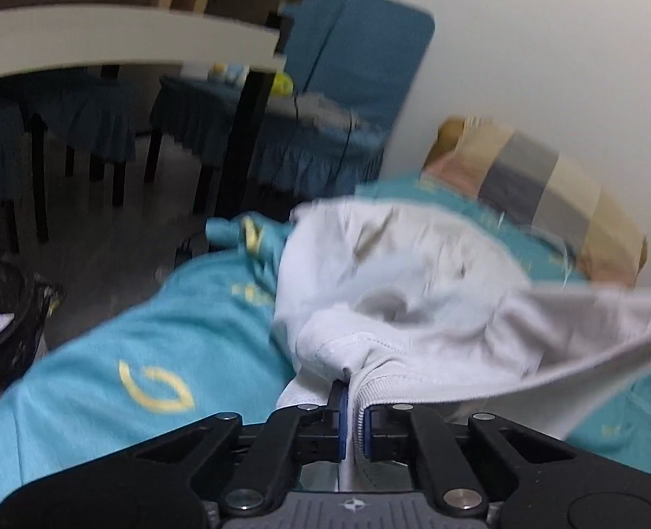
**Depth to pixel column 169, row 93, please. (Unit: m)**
Roughly 1.131 m.

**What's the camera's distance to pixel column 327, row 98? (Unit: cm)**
Estimated at 126.8 cm.

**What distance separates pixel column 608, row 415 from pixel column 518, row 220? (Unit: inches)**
Estimated: 25.2 in.

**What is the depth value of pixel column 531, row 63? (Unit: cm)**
Approximately 104.3 cm.

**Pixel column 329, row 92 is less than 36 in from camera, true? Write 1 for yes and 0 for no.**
0

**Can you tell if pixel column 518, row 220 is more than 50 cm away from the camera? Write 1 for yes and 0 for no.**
1

